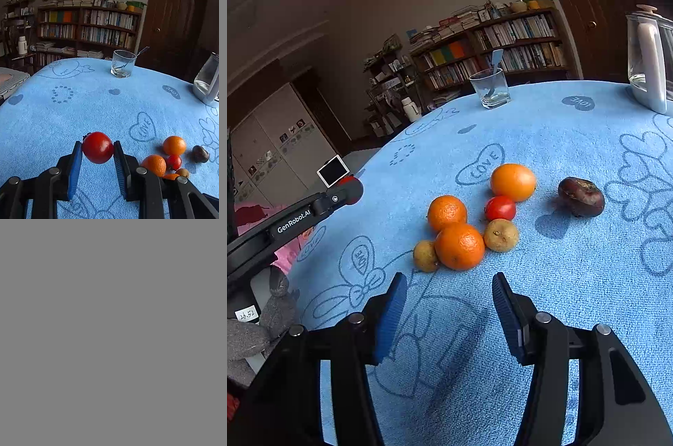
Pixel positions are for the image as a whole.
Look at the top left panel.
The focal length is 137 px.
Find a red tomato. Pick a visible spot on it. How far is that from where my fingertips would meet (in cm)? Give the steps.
Where the fingertips would meet: at (97, 145), depth ~ 13.1 cm
Red tomato: at (98, 147), depth ~ 11.2 cm
Ahead = object depth - fingertip depth = 11.2 - 13.1 = -1.9 cm
Right of the fingertips ~ 0.1 cm
Down from the fingertips ~ -0.3 cm
Total distance = sqrt(ahead**2 + right**2 + down**2) = sqrt((-1.9)**2 + 0.1**2 + (-0.3)**2) = 1.9 cm
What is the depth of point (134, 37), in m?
1.605
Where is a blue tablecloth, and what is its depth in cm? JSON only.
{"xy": [46, 119], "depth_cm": 23.7}
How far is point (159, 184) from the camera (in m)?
0.063
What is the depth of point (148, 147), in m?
0.225
